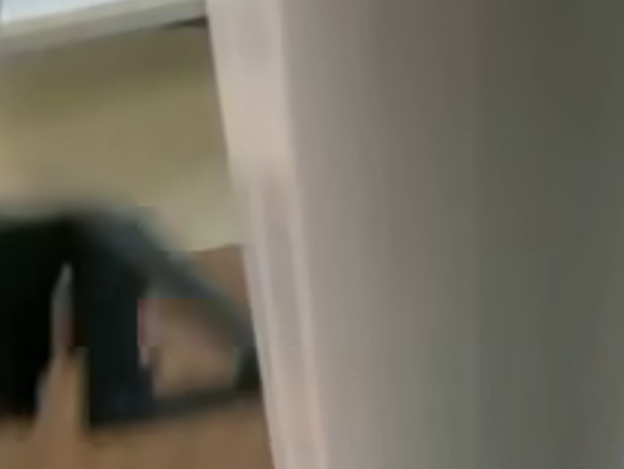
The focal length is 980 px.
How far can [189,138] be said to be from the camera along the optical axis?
151.2 cm

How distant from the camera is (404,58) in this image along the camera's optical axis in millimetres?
47

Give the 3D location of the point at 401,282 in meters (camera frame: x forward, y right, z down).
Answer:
(0.052, 0.005, 0.003)

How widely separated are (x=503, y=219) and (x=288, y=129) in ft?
0.04

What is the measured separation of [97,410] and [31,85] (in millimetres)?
1241

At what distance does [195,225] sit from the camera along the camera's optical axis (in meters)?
1.57

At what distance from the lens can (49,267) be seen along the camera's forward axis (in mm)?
282

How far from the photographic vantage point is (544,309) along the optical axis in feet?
0.17

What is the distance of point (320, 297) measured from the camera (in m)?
0.06

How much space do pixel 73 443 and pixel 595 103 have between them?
681 mm

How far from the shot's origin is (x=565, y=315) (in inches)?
2.03

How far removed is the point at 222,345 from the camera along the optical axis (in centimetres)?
27.6

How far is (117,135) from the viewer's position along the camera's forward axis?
1.50 meters

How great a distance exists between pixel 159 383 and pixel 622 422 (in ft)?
0.79

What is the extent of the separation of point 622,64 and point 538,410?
0.065 feet

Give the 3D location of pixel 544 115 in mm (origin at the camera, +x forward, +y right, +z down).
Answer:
(47, 11, -6)

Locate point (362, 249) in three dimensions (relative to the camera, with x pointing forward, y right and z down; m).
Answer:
(0.052, 0.003, 0.001)
